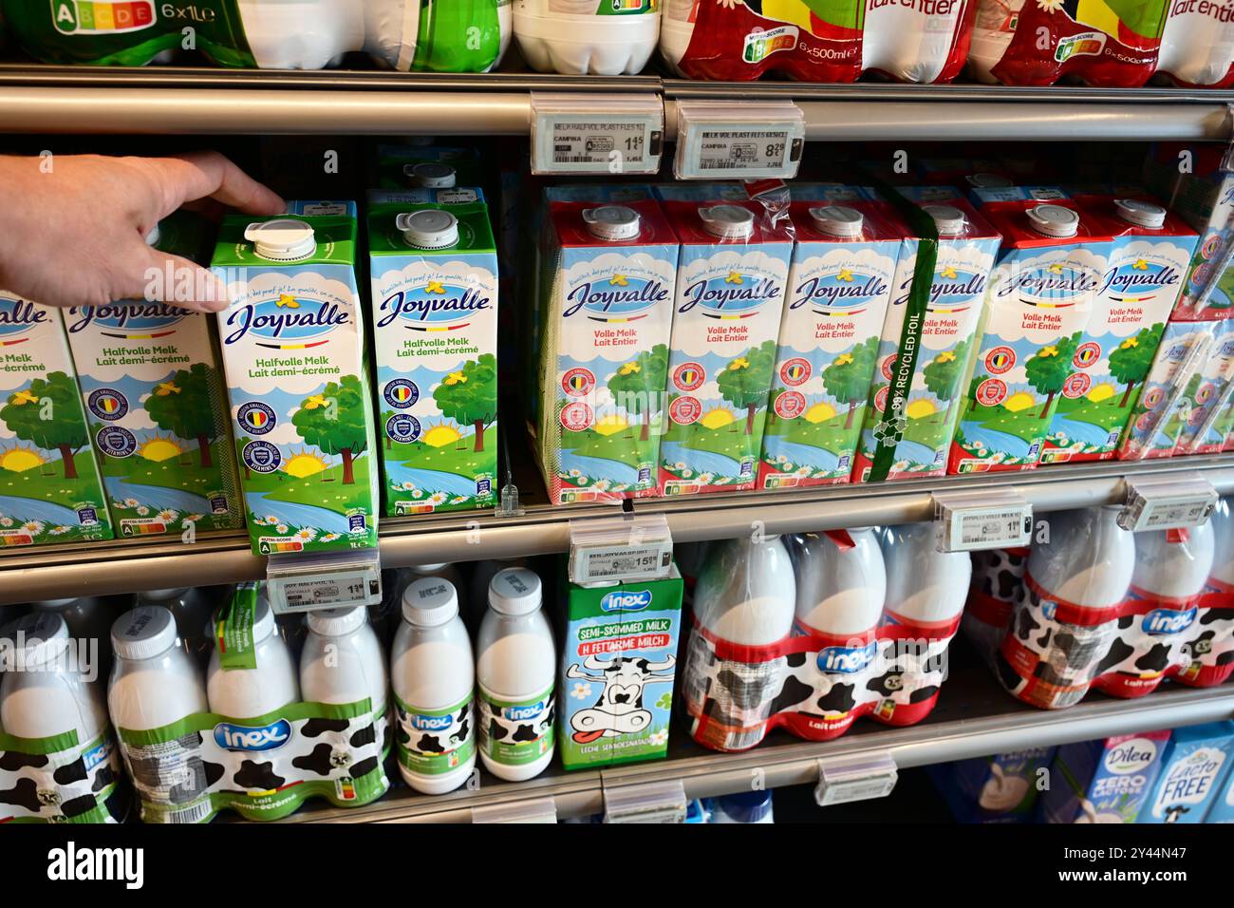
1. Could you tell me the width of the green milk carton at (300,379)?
My estimate is 3.1 in.
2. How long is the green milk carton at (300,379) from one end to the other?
It's about 7.7 in long.
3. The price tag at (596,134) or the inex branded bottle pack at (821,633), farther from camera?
Probably the inex branded bottle pack.
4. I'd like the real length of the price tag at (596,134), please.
That's around 2.8 in.
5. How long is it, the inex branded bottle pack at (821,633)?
8.6 in end to end.
